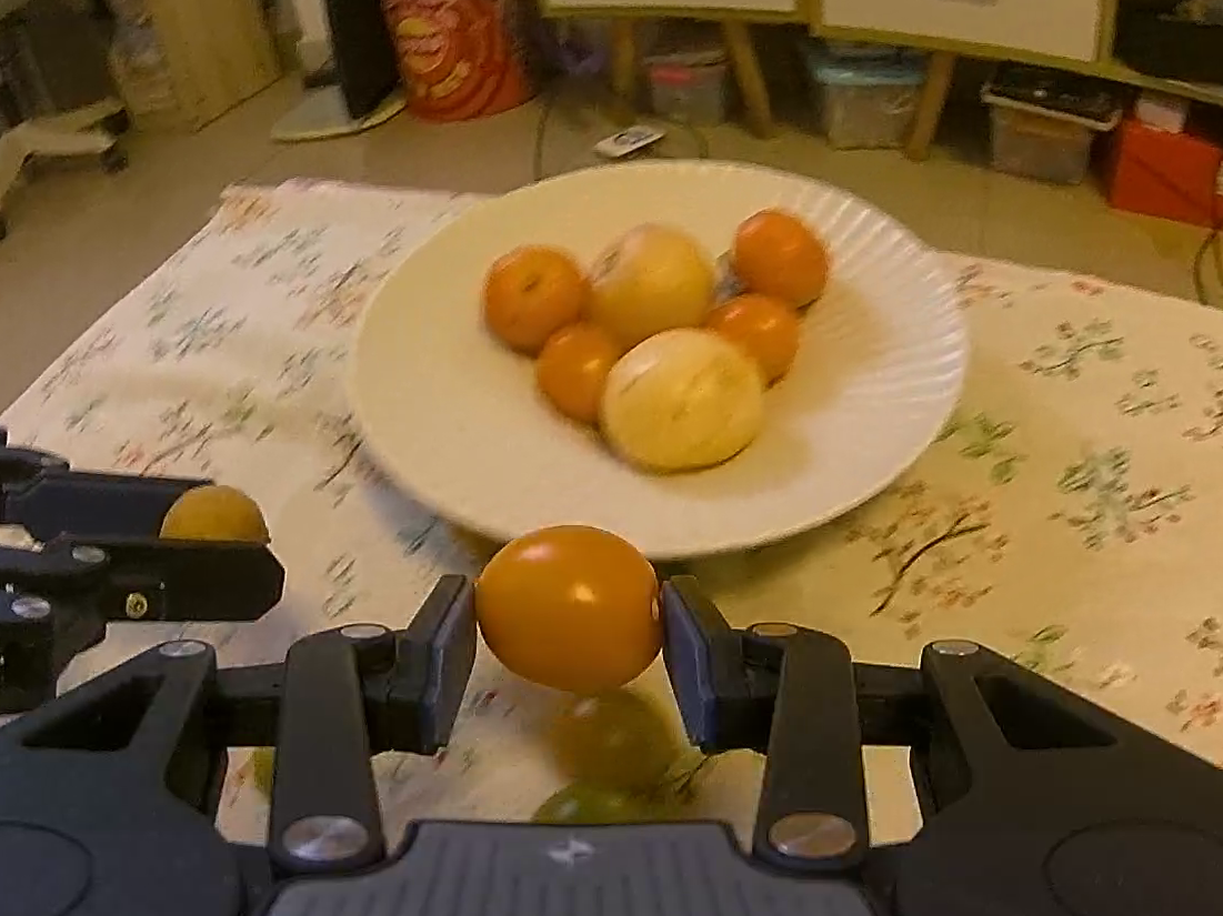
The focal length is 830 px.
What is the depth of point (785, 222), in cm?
28.3
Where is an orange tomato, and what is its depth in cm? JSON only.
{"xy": [564, 600], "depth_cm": 13.4}
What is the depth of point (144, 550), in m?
0.142
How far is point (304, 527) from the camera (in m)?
0.279
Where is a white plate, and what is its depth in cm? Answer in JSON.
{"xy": [448, 409], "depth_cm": 27.2}
